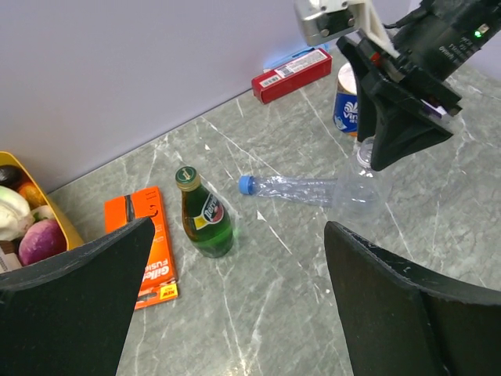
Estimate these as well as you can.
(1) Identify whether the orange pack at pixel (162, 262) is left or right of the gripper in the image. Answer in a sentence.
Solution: From the hand's current position, the orange pack at pixel (162, 262) is to the left.
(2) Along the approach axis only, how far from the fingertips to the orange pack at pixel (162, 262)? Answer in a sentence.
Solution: Along where the gripper points, the separation between its tips and the orange pack at pixel (162, 262) is 13.3 cm.
